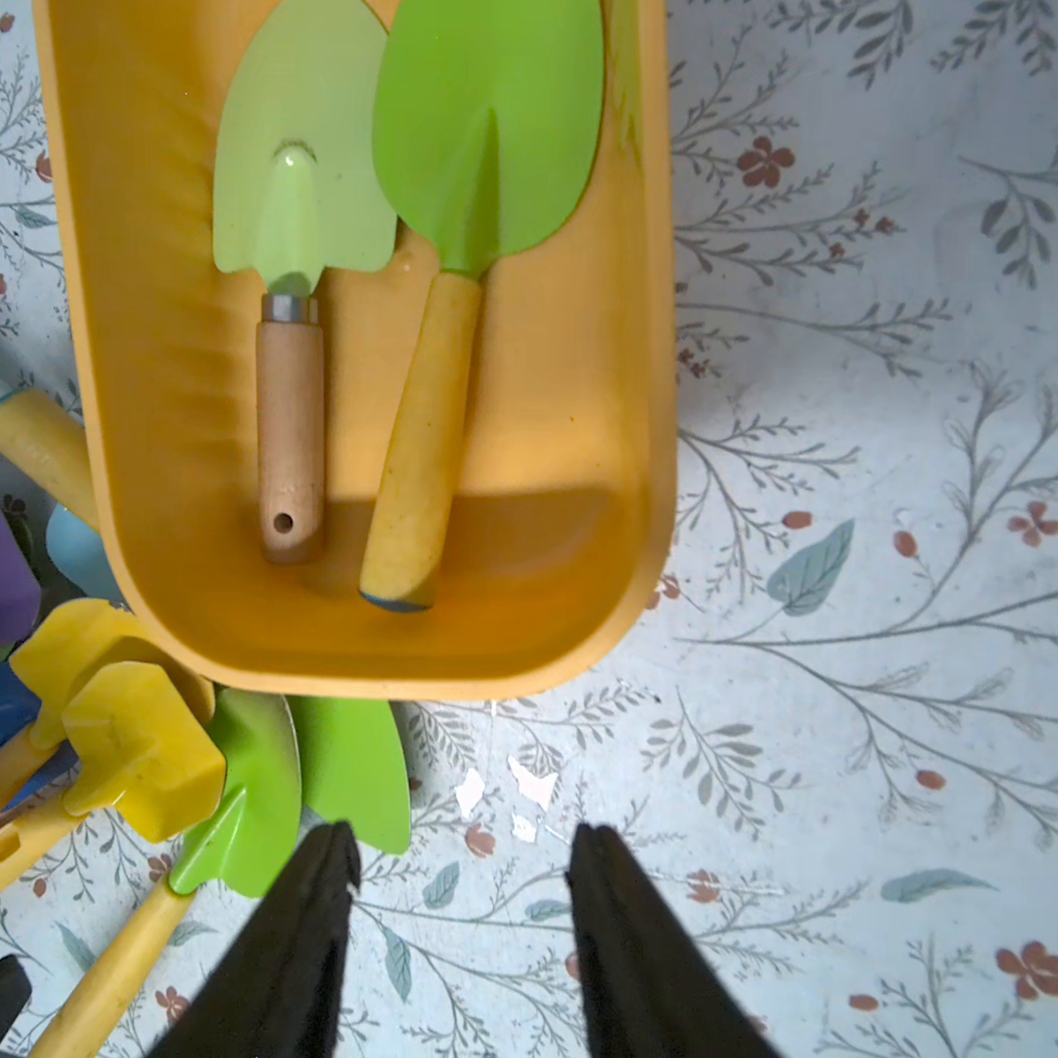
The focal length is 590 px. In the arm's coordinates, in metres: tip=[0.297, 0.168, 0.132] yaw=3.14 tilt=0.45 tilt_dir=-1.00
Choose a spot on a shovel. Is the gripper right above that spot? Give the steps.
Shovel: at (489, 93)
Going straight down, the gripper lands at: (528, 709)
Error right in the image: about -0.022 m
Error up in the image: about 0.168 m
Image right, in the arm's axes = (cos(yaw), sin(yaw)) = (cos(3.14), sin(3.14)) = (-1.000, 0.002)
Image up, in the arm's axes = (-sin(yaw), cos(yaw)) = (-0.002, -1.000)
Move = error right * image right + error up * image up = -0.022 * (-1.000, 0.002) + 0.168 * (-0.002, -1.000) = (0.022, -0.168) m
Goal = tip + move = (0.297, 0.168) + (0.022, -0.168) = (0.319, 0.000) m
Distance to move = sqrt(0.022^2 + (-0.168)^2) = 0.169 m
Lined up (within 0.02 m)? 0.169 >= 0.02, so no
